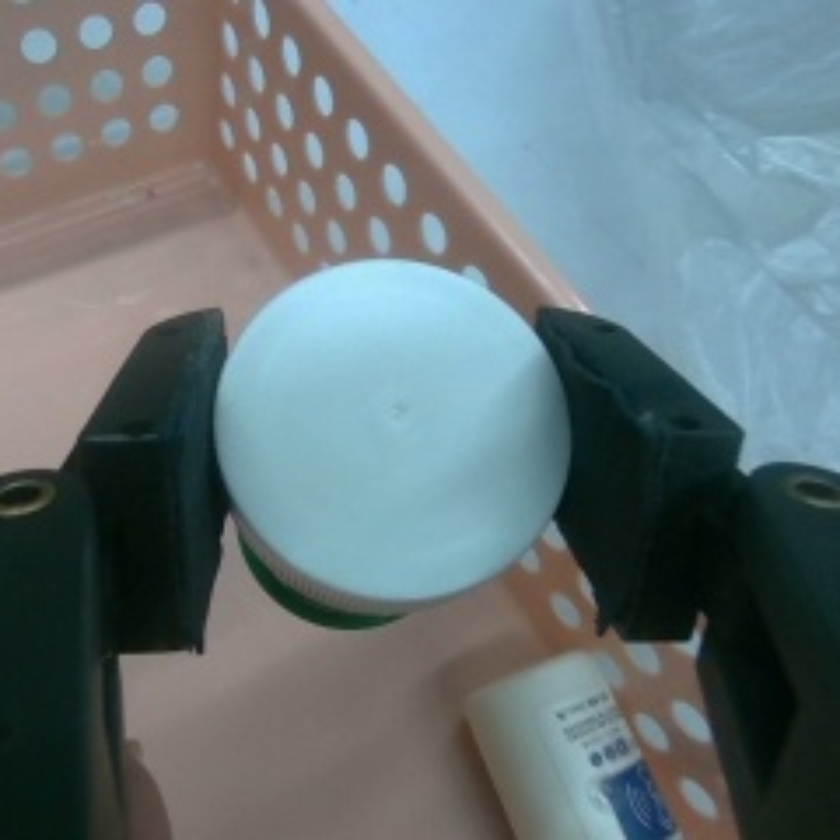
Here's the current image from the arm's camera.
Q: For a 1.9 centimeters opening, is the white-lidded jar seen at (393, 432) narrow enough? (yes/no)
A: no
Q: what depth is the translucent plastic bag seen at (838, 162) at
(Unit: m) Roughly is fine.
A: 0.27 meters
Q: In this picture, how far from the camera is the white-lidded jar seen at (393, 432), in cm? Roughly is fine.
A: 8 centimeters
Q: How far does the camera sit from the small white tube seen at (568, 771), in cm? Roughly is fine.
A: 15 centimeters
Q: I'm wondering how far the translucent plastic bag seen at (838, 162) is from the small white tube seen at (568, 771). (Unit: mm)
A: 245 millimeters
